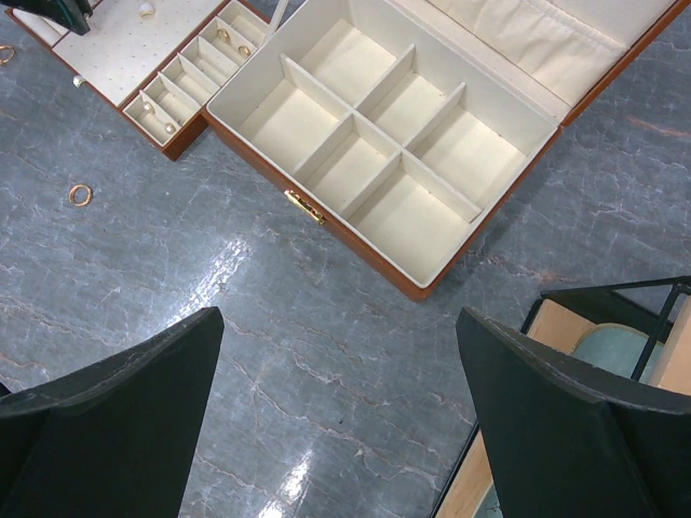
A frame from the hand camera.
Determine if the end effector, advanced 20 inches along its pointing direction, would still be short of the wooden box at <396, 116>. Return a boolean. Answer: False
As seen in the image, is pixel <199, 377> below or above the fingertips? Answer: Pixel <199, 377> appears below the fingertips in the image.
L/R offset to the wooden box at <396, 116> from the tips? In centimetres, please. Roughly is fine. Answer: 5 centimetres right or so.
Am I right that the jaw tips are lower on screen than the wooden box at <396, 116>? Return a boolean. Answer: True.
